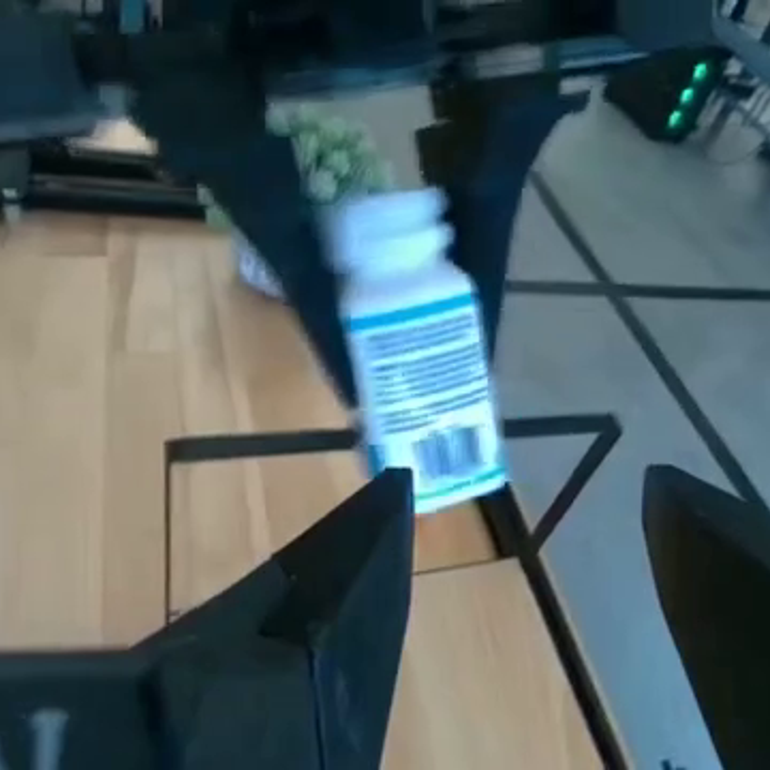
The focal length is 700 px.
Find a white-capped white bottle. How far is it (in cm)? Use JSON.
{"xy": [411, 306], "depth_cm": 17.5}
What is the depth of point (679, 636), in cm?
9.2
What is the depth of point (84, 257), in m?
0.552
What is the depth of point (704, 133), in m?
3.668
